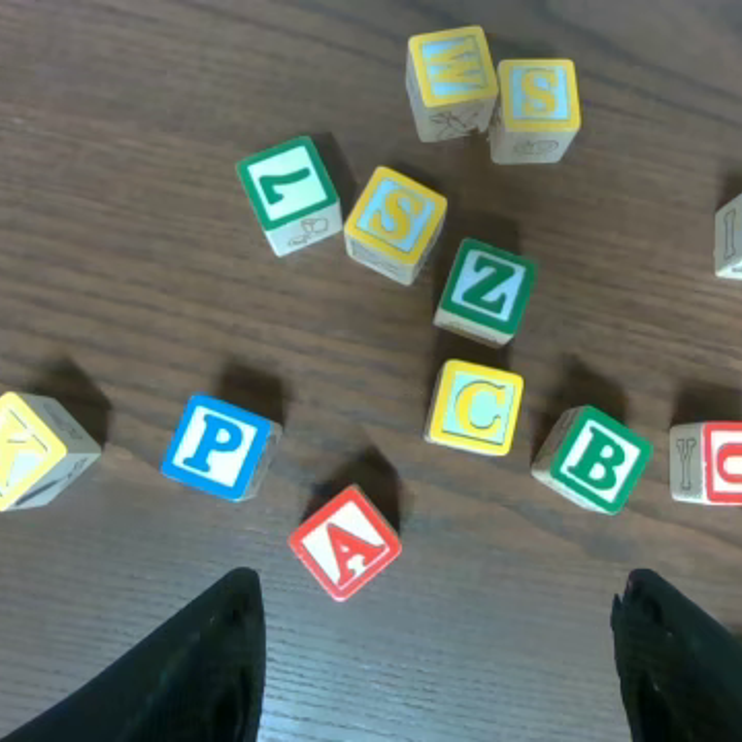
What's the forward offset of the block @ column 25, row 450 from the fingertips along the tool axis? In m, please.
Looks like 0.121 m.

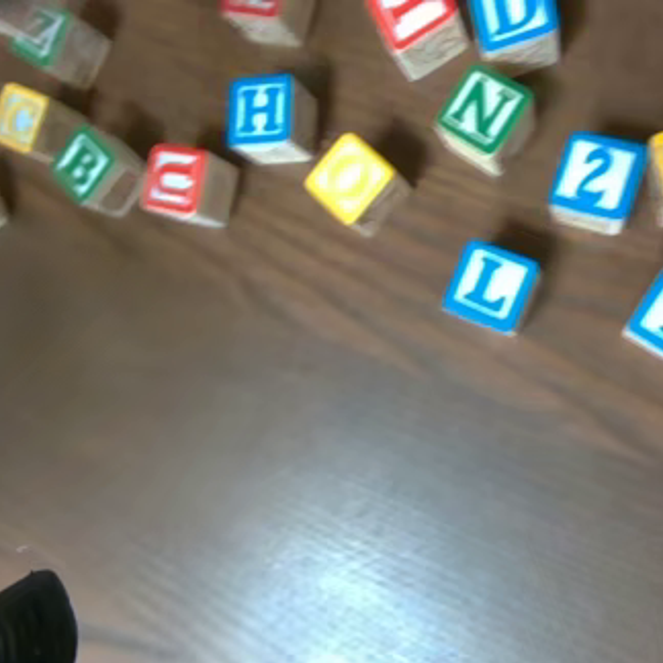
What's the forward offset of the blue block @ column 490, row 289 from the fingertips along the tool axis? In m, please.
Looks like 0.183 m.

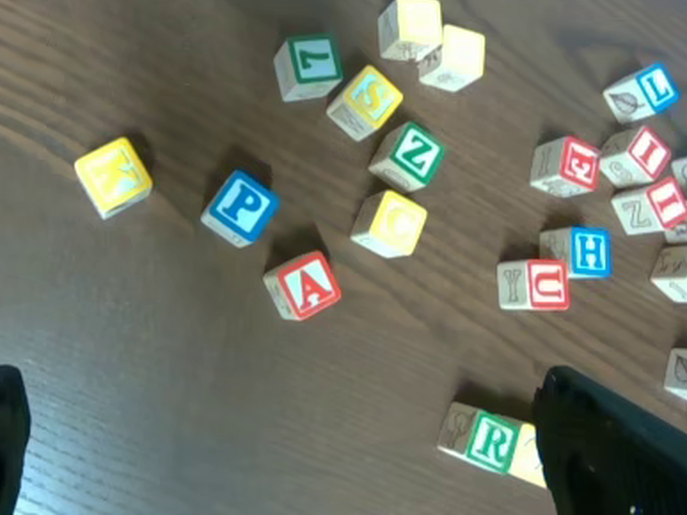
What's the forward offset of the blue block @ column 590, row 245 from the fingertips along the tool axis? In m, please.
Looks like 0.251 m.

